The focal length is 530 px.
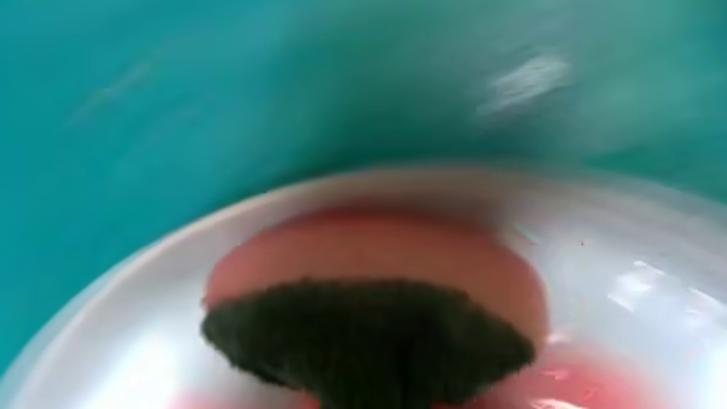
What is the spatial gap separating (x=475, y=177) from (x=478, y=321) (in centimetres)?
2.6

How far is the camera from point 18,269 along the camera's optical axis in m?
0.116

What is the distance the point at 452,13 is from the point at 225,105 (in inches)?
1.83

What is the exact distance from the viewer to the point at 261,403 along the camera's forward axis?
104 mm

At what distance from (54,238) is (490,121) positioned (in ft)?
0.305

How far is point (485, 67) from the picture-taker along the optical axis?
98 millimetres

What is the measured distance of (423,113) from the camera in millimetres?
100

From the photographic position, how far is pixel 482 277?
0.095 meters

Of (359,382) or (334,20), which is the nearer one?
(359,382)

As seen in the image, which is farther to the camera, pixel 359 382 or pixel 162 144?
pixel 162 144

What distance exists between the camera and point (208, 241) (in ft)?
0.350

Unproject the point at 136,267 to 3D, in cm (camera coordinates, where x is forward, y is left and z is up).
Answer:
(11.0, 4.7, -1.3)

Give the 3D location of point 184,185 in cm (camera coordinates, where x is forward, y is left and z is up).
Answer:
(10.8, 3.6, 0.4)

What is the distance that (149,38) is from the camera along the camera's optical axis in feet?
0.348

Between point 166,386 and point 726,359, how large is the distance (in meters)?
0.108

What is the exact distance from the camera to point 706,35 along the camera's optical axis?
3.61 inches

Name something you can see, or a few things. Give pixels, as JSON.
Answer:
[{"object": "pink sponge", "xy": [372, 316]}]
